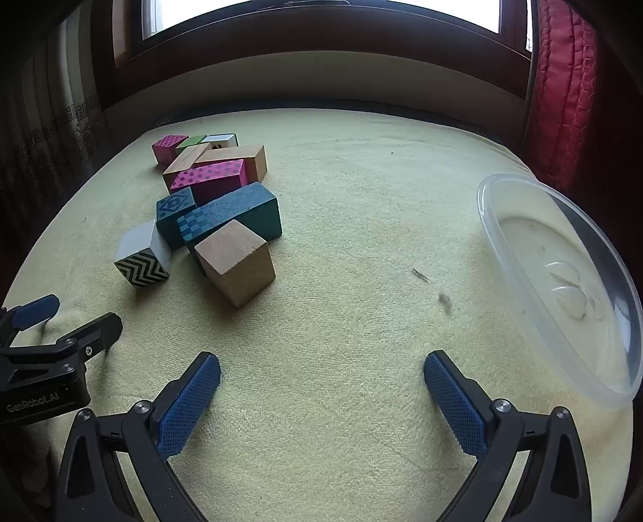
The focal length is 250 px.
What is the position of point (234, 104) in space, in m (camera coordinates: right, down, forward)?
(-0.186, -0.370, 0.393)

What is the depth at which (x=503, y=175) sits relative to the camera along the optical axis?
16.6 cm

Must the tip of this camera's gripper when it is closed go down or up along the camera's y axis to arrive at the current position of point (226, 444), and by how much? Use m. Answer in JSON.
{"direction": "down", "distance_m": 0.031}

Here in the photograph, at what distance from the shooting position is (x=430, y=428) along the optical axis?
3.31 inches

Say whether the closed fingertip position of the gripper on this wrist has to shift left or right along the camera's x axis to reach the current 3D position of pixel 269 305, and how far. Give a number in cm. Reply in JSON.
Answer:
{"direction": "left", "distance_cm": 2.8}

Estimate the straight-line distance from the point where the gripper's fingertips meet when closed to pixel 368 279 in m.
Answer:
0.044

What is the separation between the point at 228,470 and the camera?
74 mm

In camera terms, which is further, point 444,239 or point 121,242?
point 444,239

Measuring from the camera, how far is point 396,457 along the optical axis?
0.078m

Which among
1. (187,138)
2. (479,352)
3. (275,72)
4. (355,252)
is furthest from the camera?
(275,72)

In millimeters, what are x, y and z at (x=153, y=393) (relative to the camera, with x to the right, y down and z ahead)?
(-83, 55, 91)

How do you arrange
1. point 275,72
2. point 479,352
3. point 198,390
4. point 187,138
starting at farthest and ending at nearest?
point 275,72 > point 187,138 > point 479,352 > point 198,390

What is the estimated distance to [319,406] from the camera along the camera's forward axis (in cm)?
9.3

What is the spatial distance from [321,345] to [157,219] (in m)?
0.127

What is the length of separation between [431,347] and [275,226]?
112mm

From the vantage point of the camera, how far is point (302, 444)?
83mm

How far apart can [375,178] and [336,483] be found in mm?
213

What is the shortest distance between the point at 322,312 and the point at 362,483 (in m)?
0.081

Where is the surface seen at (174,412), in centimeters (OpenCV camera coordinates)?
(-5.0, 4.4, 6.3)

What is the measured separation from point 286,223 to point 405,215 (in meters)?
0.084

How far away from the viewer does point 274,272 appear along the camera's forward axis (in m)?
0.128

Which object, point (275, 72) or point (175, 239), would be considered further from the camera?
point (275, 72)

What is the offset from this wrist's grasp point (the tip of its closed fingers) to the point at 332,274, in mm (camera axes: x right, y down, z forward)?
(4, -41, 5)

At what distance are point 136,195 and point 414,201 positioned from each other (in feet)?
0.920

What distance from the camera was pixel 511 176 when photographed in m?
0.168

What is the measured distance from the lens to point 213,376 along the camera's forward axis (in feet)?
0.310

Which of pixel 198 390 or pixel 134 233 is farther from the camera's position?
pixel 134 233
